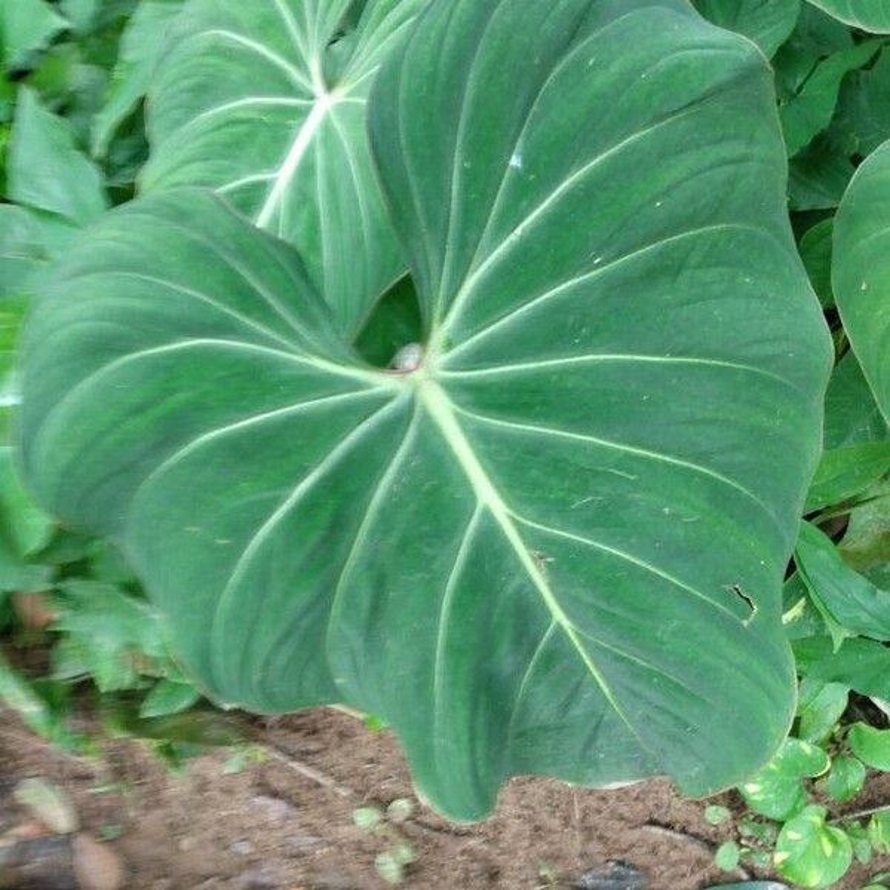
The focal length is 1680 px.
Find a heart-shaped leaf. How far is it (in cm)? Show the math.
Location: (785, 780)
Edges: (754, 810), (818, 748)
Apparent size = sqrt((818 - 754)^2 + (810 - 748)^2) = 89 px
True size: about 6.7 cm
Distance = focal length * true size / apparent size = 1680 * 6.7 / 89 = 126.5 cm
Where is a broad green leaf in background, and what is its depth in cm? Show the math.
Location: (51, 165)
Edges: (20, 89), (85, 223)
Apparent size = sqrt((85 - 20)^2 + (223 - 89)^2) = 149 px
True size: about 9.7 cm
Distance = focal length * true size / apparent size = 1680 * 9.7 / 149 = 109.4 cm
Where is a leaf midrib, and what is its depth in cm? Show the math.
Location: (506, 525)
Edges: (420, 380), (643, 745)
Apparent size = sqrt((643 - 420)^2 + (745 - 380)^2) = 428 px
True size: about 22.5 cm
Distance = focal length * true size / apparent size = 1680 * 22.5 / 428 = 88.3 cm
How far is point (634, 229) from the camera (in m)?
0.867
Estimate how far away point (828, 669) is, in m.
1.186
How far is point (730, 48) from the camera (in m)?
0.850
